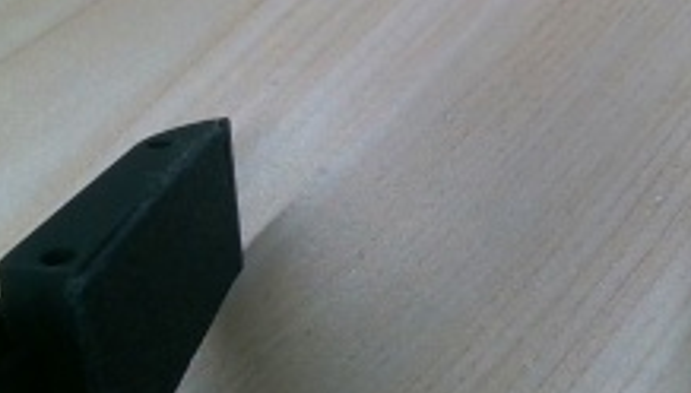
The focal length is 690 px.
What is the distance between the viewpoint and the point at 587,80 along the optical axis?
111mm

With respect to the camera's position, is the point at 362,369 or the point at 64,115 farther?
the point at 64,115

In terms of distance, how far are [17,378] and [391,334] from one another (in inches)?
1.93

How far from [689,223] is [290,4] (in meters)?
0.079

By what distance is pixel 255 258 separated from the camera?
10.9cm

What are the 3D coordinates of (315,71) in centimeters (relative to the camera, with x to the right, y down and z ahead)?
(-0.5, -2.2, 12.0)

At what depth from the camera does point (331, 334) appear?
103 mm

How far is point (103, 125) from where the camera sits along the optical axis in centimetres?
12.2

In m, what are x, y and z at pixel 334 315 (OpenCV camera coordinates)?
(-0.001, 0.017, 0.104)

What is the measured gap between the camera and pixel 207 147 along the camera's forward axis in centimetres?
8.6

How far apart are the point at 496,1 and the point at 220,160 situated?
0.198 feet

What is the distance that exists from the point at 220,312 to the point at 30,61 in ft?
0.196

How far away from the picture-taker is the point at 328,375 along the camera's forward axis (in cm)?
10.1

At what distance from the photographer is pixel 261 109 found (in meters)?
0.119

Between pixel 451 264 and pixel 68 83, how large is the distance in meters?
0.074

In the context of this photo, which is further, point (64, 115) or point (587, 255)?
point (64, 115)

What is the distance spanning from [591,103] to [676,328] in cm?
3.8

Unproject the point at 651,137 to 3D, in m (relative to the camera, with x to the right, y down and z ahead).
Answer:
(0.050, -0.009, 0.106)

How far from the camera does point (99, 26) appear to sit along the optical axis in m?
0.130

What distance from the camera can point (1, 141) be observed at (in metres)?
0.124
